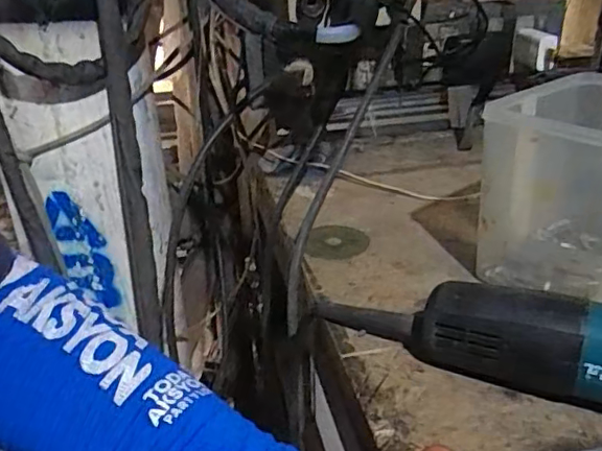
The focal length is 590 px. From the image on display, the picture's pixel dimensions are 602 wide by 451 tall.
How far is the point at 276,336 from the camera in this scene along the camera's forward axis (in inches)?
38.13

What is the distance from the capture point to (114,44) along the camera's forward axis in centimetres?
67.1

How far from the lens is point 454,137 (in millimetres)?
865

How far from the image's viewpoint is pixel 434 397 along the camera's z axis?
1.300 ft

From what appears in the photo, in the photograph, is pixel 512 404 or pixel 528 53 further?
pixel 528 53

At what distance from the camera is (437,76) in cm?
79.5

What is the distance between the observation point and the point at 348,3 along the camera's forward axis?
2.119 feet

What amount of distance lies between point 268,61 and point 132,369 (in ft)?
1.624

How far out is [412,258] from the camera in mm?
568

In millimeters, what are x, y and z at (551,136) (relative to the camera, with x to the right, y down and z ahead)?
(182, -65, 430)

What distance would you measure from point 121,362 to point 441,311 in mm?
209

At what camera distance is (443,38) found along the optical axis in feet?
2.562

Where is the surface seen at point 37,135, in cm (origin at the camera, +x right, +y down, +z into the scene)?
(-31.5, -10.8, 71.9)

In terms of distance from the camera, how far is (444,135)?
0.886 meters

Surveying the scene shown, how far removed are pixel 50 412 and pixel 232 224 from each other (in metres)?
0.770

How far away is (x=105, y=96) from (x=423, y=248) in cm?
43.2

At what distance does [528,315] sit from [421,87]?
1.541ft

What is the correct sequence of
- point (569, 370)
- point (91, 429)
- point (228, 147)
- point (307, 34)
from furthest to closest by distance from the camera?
point (228, 147) → point (307, 34) → point (569, 370) → point (91, 429)

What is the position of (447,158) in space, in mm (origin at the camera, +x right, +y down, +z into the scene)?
(200, -91, 806)

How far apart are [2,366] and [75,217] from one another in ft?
1.566

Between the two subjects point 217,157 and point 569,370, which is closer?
point 569,370

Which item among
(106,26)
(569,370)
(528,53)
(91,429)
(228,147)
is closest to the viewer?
(91,429)

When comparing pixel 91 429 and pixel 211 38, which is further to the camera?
pixel 211 38
